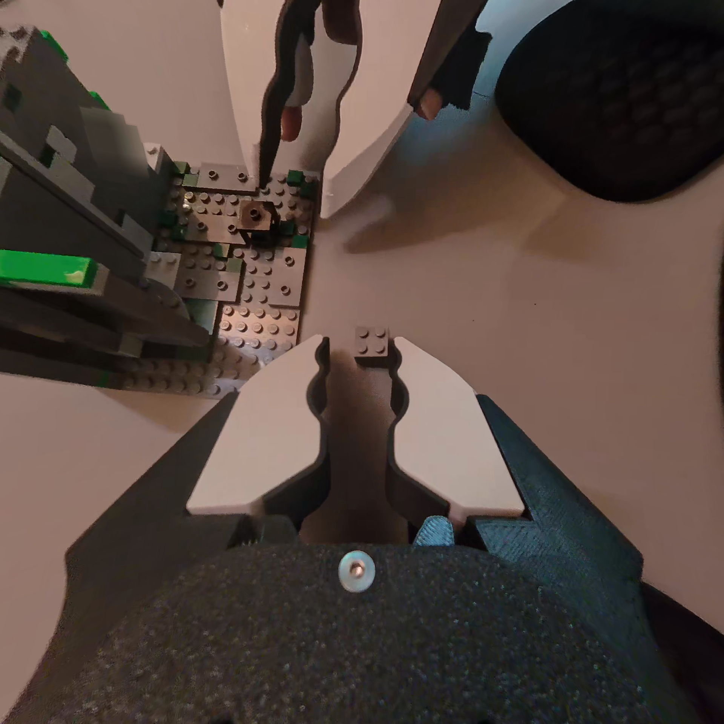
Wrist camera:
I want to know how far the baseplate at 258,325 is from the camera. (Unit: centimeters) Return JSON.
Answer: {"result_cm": 15.2}
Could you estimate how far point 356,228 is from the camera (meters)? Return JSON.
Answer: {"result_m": 0.169}
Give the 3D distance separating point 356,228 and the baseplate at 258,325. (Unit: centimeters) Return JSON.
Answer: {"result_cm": 7.6}
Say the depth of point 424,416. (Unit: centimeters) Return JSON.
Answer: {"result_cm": 8.5}
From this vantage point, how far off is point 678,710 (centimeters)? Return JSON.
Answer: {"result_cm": 4.0}
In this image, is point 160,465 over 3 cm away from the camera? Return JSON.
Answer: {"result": true}
